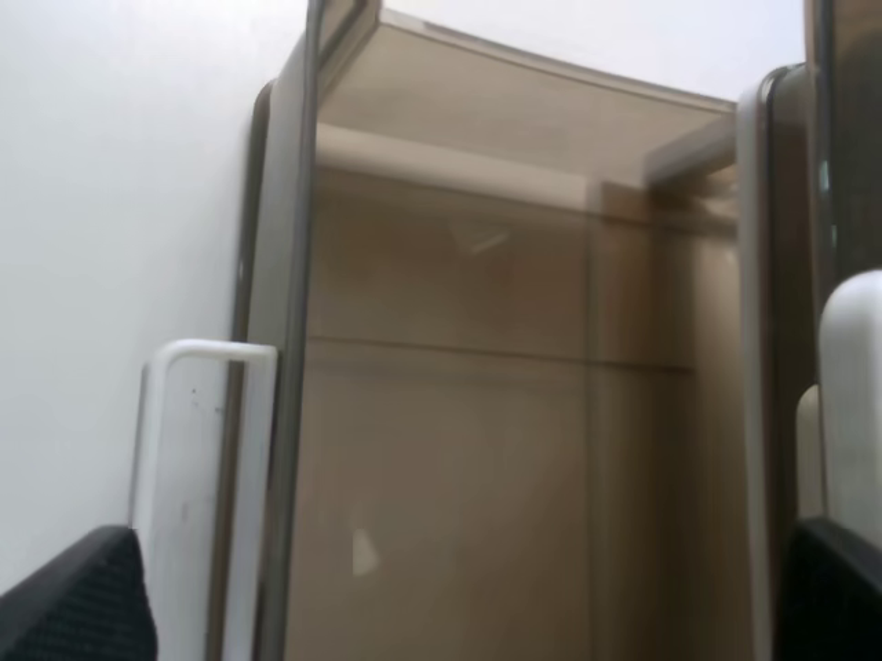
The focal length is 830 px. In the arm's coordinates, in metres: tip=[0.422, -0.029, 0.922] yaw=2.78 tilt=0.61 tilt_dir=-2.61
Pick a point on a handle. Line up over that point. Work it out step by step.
Handle: pixel (188, 453)
Where the gripper would land: (278, 478)
Error right in the picture ≈ -0.014 m
Error up in the picture ≈ 0.003 m
Picture right, in the arm's axes = (cos(yaw), sin(yaw)) = (cos(2.78), sin(2.78)) = (-0.935, 0.354)
Picture up, in the arm's axes = (-sin(yaw), cos(yaw)) = (-0.354, -0.935)
Move = error right · picture right + error up · picture up = -0.014 · (-0.935, 0.354) + 0.003 · (-0.354, -0.935) = (0.012, -0.008) m
Target = tip + move = (0.422, -0.029) + (0.012, -0.008) = (0.434, -0.037) m
Distance to move = √(0.012² + (-0.008)²) = 0.014 m
Already lined up (within 0.02 m)? 0.014 < 0.02, so yes
